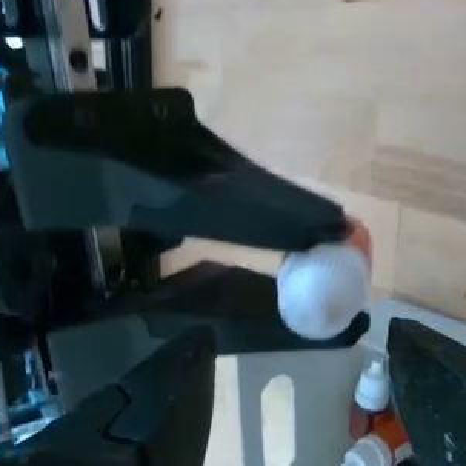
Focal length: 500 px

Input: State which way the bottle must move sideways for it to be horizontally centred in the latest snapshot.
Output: Left
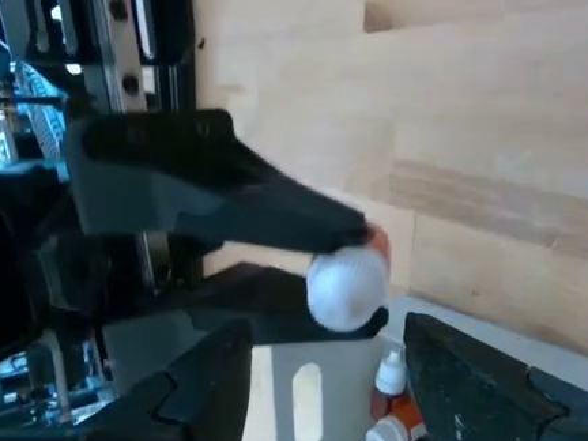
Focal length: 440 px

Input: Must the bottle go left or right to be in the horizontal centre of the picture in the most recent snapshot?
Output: Left
